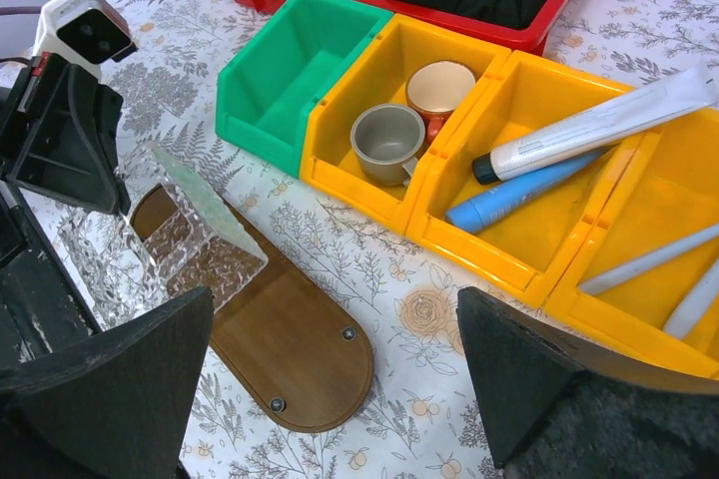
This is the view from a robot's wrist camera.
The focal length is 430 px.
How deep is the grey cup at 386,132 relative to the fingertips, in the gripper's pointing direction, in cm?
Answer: 26.0
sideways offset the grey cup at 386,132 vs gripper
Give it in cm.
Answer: 4.8 to the right
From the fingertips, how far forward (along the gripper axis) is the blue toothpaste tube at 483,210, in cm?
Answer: 17.1
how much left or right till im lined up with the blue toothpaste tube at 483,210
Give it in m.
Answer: 0.123 to the right
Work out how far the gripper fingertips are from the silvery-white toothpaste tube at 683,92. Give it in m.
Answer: 0.297
